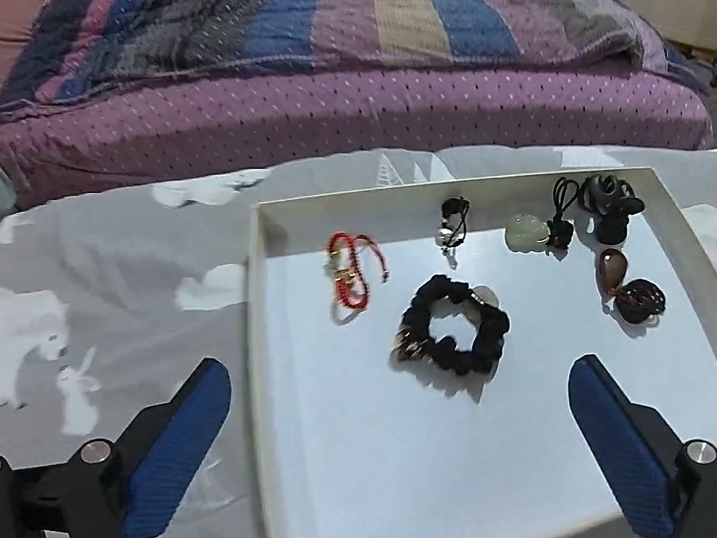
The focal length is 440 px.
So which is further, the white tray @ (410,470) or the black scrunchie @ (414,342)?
The black scrunchie.

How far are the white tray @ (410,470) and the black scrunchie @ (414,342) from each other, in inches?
3.0 in.

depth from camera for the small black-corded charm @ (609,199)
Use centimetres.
30.0 cm.

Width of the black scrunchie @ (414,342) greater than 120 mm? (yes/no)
No.

